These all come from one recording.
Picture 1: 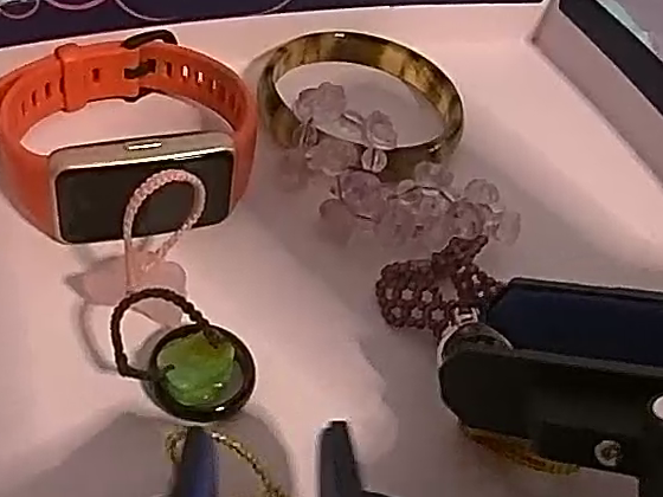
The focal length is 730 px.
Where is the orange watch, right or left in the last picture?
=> Left.
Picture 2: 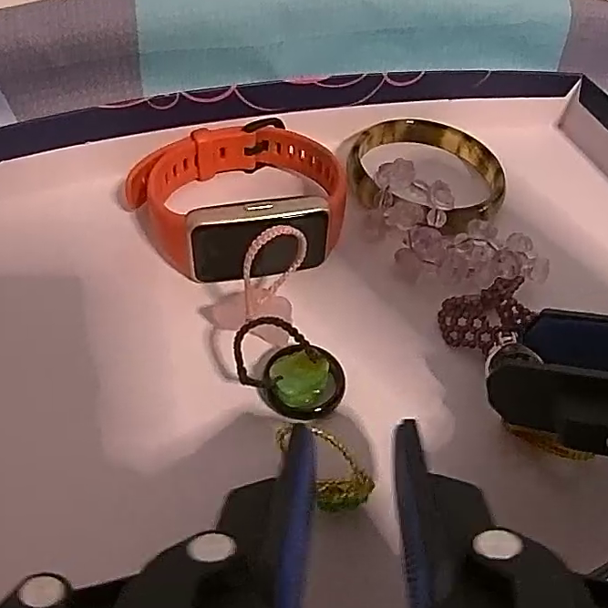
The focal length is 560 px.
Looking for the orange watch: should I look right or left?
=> Left.
